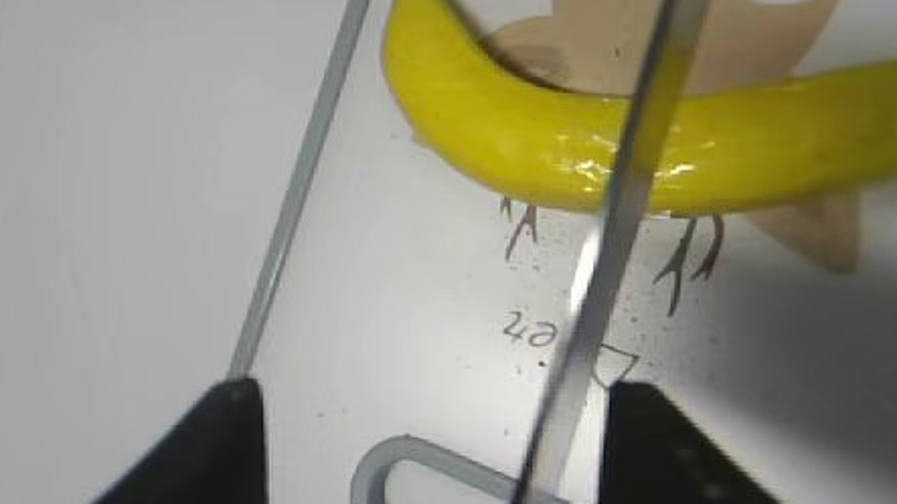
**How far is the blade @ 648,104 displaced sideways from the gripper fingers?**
6.2cm to the right

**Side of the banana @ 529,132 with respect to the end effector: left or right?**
right

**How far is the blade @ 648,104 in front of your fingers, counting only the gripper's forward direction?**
16.4cm

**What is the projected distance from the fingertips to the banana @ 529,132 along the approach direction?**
17.2cm

